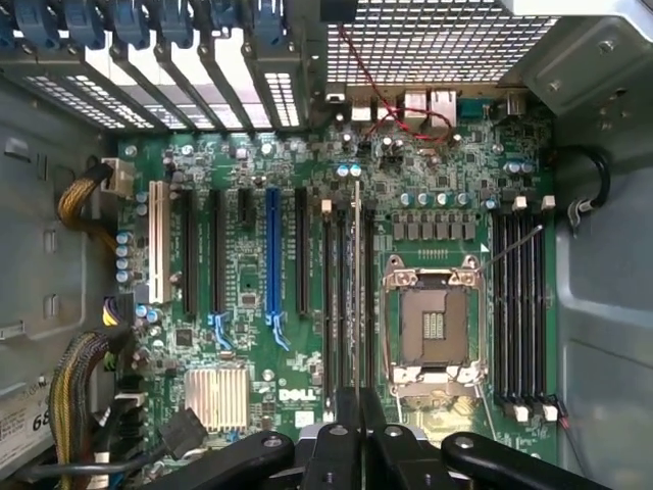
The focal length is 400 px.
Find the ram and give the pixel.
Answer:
[356, 286]

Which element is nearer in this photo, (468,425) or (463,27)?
(463,27)

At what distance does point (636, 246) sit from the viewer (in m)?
0.22

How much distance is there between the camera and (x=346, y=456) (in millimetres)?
87

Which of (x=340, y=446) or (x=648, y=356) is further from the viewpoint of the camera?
(x=648, y=356)

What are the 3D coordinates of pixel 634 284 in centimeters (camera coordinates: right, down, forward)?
(17.5, 2.0, 22.5)

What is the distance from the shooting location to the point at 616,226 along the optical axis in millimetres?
240

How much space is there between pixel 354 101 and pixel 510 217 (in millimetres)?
141

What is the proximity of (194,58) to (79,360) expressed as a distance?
0.17m

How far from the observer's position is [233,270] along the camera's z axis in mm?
297

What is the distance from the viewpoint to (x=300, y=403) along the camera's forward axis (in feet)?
0.97

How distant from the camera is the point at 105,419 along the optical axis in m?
0.29

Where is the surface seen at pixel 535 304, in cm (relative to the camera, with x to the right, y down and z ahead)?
(15.4, 4.0, 29.4)

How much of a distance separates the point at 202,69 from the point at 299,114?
7.8 centimetres

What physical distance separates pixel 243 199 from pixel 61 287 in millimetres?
127

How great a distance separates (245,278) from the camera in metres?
0.30

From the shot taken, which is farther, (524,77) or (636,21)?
(524,77)

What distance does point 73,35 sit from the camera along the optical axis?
17.7 centimetres
